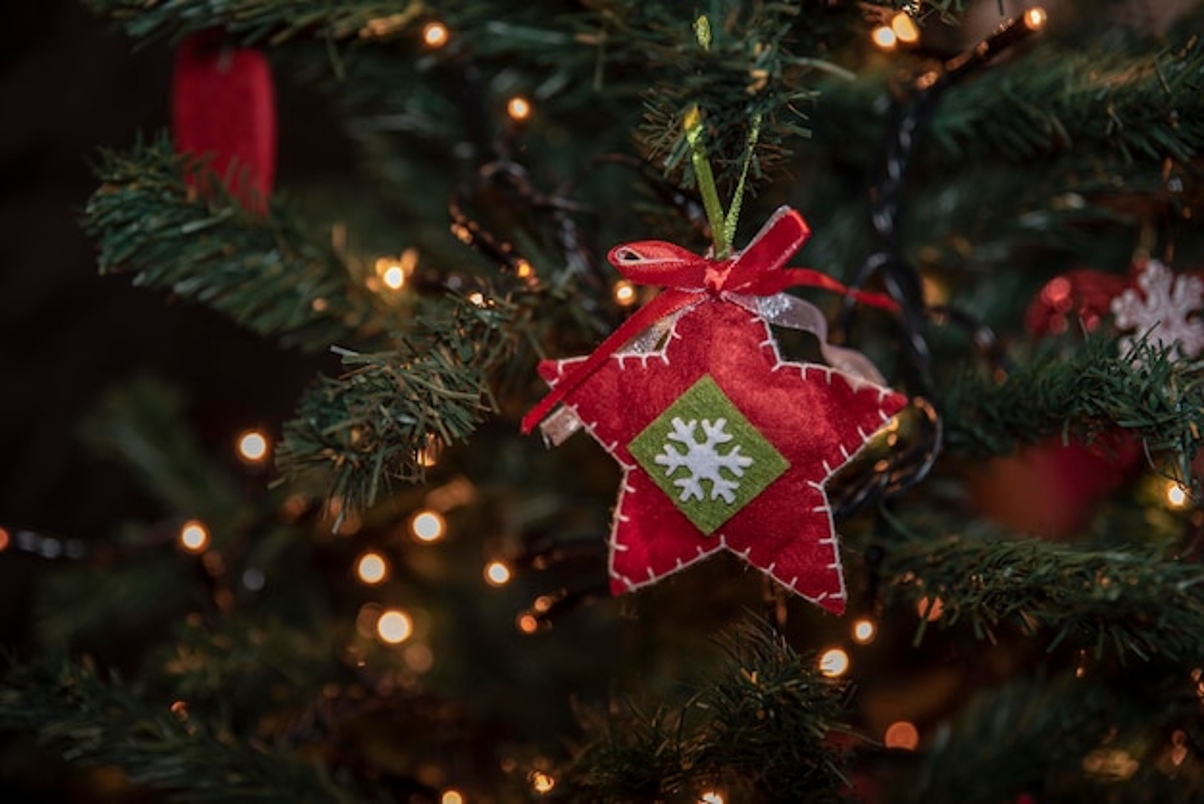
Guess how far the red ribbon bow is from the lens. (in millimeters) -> 419 millimetres from the camera.
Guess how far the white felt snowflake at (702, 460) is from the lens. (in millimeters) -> That's 415 millimetres.
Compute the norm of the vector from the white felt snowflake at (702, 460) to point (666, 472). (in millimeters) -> They're about 10 millimetres apart.
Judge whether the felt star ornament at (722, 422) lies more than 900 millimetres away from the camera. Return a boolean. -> false
